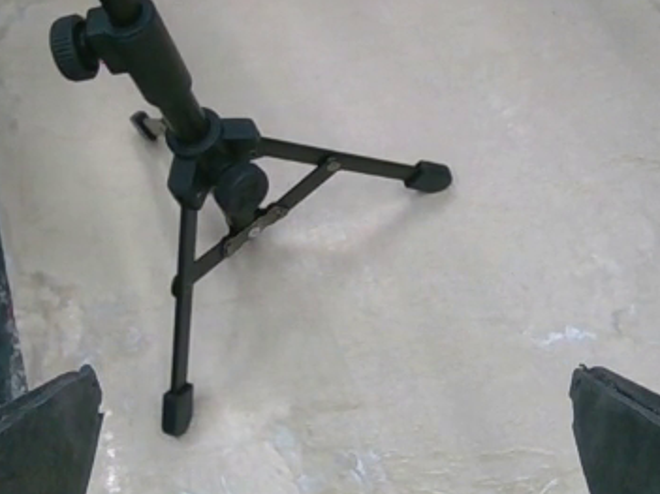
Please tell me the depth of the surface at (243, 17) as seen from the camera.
46.4cm

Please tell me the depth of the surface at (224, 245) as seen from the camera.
34.8cm

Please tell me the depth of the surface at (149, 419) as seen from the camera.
36.9cm

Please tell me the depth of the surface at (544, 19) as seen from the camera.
42.7cm

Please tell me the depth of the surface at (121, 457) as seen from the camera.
36.4cm

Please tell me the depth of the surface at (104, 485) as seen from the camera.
36.0cm

